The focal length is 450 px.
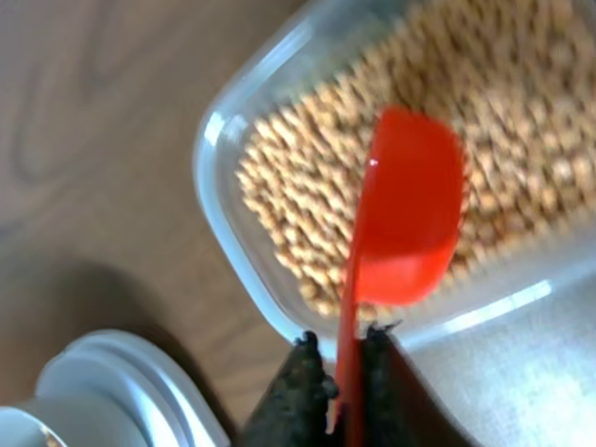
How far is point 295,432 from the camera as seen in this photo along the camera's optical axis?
6.3 centimetres

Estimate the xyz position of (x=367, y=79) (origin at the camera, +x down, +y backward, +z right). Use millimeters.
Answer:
(-55, -170, 27)

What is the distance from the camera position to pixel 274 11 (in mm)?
235

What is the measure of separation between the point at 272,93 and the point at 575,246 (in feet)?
0.389

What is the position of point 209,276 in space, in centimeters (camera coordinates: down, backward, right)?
(3.4, -29.3, -5.6)

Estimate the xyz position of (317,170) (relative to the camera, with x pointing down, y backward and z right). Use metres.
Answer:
(-0.022, -0.183, 0.008)

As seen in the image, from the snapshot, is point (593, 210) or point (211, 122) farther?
point (211, 122)

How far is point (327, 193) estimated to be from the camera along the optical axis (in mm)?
181

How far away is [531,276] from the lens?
142 mm

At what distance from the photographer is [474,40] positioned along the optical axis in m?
0.148

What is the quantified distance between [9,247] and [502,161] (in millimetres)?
394

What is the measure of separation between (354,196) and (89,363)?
0.744 ft

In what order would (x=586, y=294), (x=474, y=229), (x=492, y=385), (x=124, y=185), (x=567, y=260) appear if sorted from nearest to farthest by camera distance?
(x=567, y=260) < (x=474, y=229) < (x=586, y=294) < (x=492, y=385) < (x=124, y=185)

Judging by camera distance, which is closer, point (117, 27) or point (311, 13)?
point (311, 13)

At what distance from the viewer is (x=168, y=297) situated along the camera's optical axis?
31.4 centimetres

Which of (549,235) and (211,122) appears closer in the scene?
(549,235)

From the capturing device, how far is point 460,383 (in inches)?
8.98

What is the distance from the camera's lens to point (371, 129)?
0.564 feet

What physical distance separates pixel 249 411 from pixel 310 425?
25.6 centimetres

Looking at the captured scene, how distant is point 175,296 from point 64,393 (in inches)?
3.48

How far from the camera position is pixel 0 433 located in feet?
0.984

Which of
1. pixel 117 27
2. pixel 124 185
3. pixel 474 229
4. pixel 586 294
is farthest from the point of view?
pixel 124 185

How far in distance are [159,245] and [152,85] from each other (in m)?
0.103
